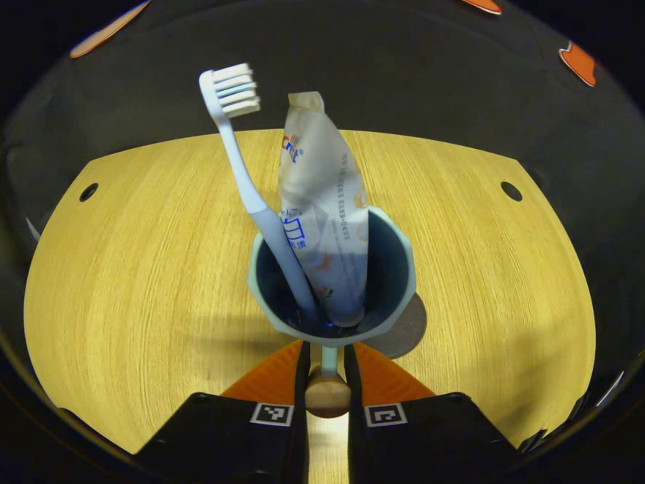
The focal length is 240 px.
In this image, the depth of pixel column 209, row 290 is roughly 8.7 inches.
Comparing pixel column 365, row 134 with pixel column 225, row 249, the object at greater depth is pixel column 365, row 134.
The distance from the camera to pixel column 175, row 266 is 9.0 inches.
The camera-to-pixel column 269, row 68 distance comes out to 9.5 inches.
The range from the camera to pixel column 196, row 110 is 11.9 inches.
